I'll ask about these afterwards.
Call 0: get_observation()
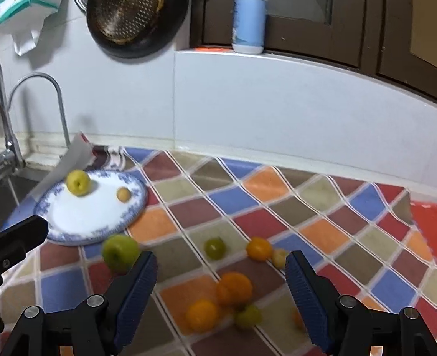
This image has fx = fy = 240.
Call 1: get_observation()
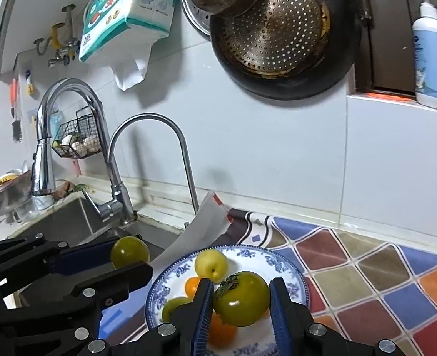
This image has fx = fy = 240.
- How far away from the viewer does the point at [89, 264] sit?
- 0.140 metres
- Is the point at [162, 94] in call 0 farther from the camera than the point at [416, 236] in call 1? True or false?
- true
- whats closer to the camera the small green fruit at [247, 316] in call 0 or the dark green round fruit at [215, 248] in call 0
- the small green fruit
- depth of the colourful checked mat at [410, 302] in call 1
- 0.206 metres
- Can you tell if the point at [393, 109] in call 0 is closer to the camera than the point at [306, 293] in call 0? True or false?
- false
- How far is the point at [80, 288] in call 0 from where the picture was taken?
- 0.232 metres
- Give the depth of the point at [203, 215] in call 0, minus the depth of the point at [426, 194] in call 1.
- 0.138 metres
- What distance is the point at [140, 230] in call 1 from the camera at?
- 0.532 metres
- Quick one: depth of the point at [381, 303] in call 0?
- 0.226 metres
